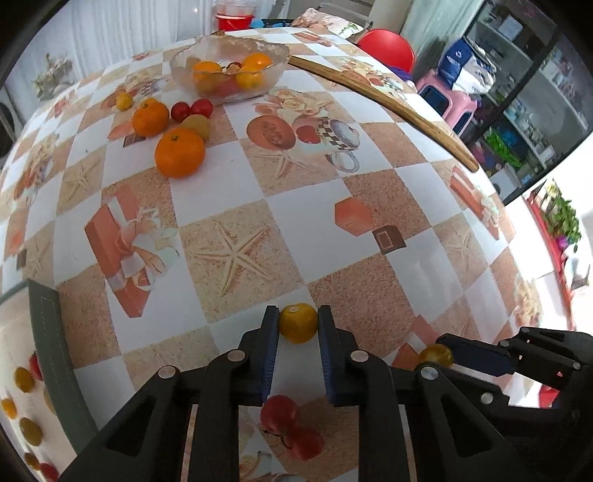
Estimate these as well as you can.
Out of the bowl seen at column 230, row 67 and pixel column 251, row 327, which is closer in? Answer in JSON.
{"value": "pixel column 251, row 327"}

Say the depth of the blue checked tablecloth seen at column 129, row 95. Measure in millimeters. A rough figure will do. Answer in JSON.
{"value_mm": null}

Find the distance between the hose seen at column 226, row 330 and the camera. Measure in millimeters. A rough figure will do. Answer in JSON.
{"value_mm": null}

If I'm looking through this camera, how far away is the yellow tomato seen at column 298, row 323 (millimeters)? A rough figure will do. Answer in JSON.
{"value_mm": 113}

